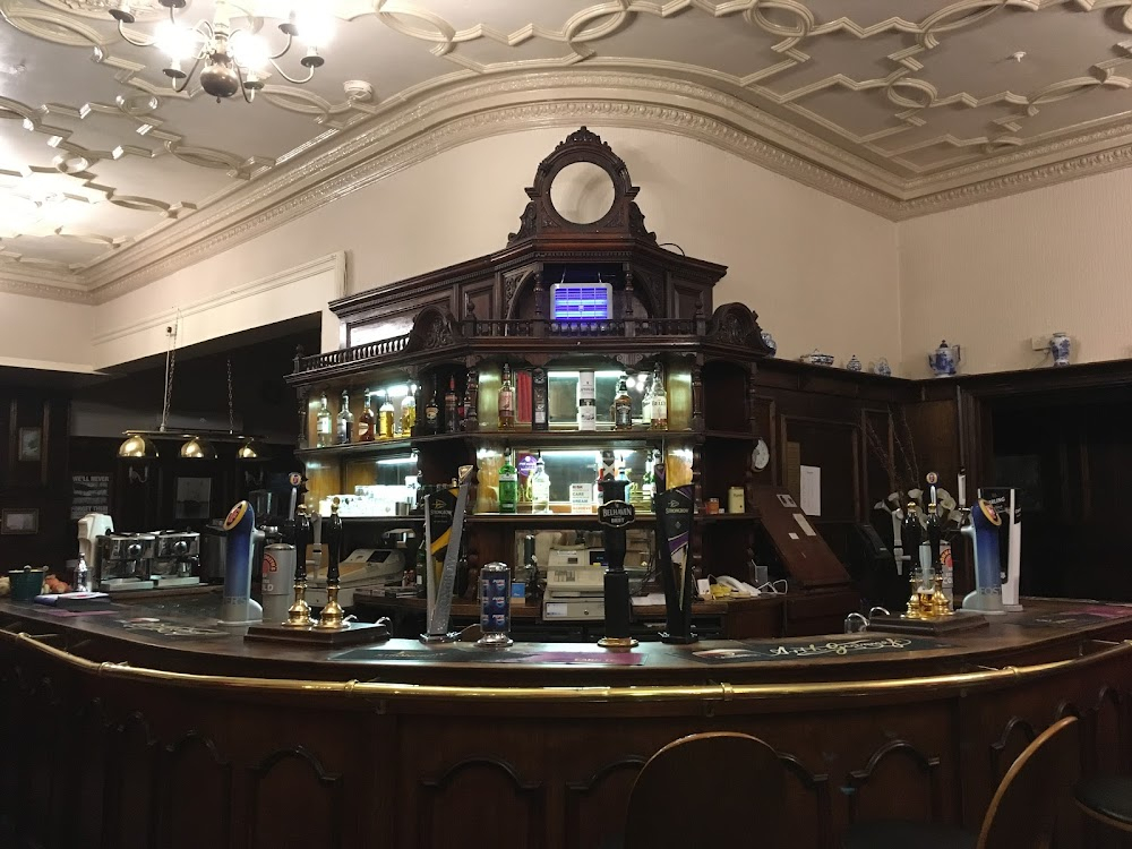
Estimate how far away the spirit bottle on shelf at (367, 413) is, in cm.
608.2
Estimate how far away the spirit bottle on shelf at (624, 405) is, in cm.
506.6
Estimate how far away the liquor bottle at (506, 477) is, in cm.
511.7
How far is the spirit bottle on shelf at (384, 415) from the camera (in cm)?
602.0
